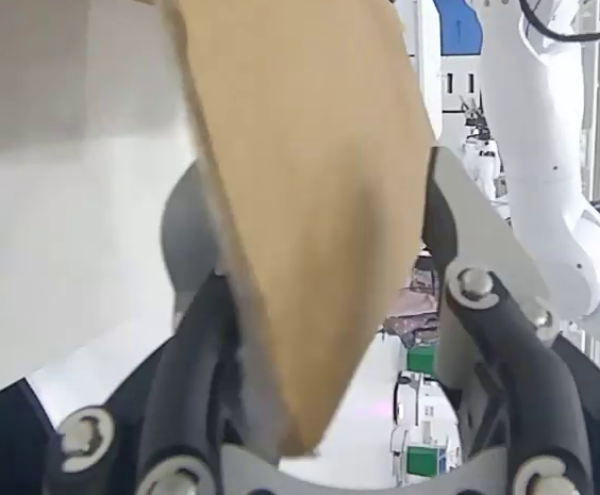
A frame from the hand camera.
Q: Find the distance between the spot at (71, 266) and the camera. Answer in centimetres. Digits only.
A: 30.7
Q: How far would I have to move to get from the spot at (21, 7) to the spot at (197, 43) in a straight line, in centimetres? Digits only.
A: 23.3
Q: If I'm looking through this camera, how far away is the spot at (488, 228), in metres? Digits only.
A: 0.107
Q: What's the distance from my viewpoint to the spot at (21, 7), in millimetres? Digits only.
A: 246
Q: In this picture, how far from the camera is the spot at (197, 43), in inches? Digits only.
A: 2.7
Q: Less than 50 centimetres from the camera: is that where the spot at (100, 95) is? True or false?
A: true
